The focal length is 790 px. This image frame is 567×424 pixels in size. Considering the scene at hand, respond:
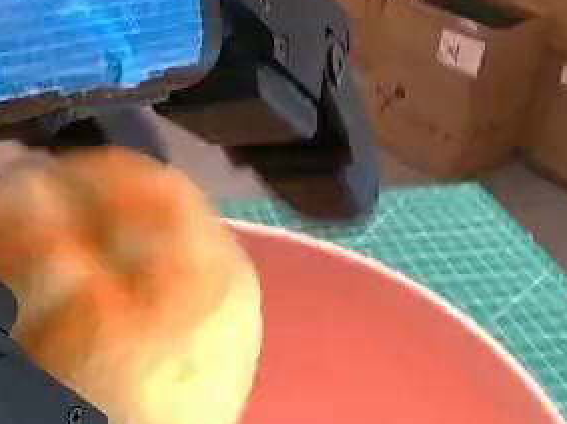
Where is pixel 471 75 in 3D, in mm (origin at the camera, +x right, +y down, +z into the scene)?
(399, -294, 1734)

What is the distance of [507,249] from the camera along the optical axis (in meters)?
0.45

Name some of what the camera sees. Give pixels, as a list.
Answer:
- pale bread roll (135, 319)

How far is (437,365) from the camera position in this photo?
0.832 ft

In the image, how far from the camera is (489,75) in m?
1.74

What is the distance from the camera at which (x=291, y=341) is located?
27.7 centimetres

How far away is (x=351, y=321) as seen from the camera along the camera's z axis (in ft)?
0.88

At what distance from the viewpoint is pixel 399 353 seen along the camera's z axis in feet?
0.86

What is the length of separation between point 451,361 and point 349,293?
39 millimetres

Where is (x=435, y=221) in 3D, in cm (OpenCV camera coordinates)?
(8.7, 0.5, 46.7)

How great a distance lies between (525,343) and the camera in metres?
0.39

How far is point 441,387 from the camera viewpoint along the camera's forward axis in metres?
0.25
